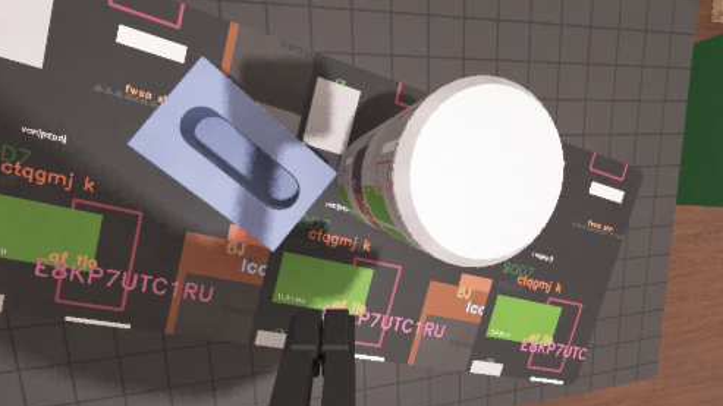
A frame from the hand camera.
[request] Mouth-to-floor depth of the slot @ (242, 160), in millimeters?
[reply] roughly 24mm
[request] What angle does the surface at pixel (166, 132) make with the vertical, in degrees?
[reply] roughly 90°
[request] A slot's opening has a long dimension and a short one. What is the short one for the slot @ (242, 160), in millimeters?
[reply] roughly 21mm
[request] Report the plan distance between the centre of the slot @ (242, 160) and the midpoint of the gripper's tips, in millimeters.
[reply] roughly 72mm
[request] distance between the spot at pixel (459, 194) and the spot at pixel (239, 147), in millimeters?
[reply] roughly 129mm
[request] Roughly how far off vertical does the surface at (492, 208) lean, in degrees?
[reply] roughly 90°
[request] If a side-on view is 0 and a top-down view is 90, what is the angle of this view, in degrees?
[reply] roughly 75°
